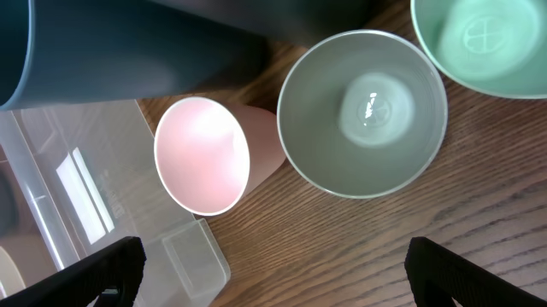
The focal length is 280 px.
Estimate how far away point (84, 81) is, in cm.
10.8
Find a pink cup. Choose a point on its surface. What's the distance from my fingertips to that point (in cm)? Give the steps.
Where the fingertips would meet: at (270, 253), depth ≈ 9.5 cm
Pink cup: at (219, 153), depth ≈ 22.2 cm
Ahead = object depth − fingertip depth = 22.2 − 9.5 = 12.7 cm
Right of the fingertips ≈ -4.1 cm
Down from the fingertips ≈ -3.4 cm
Distance = √(ahead² + right² + down²) = √(12.7² + (-4.1)² + (-3.4)²) = 13.8 cm
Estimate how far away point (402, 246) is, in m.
0.206
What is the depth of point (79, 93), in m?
0.113
